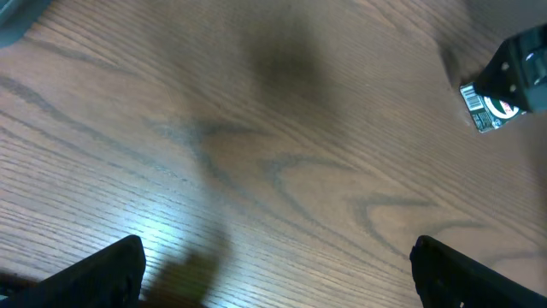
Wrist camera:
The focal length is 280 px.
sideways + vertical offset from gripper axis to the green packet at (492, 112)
26.5cm right / 2.9cm down

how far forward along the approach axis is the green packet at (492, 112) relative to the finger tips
25.3cm

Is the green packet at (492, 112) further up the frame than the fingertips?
yes

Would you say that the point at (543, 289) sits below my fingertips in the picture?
yes

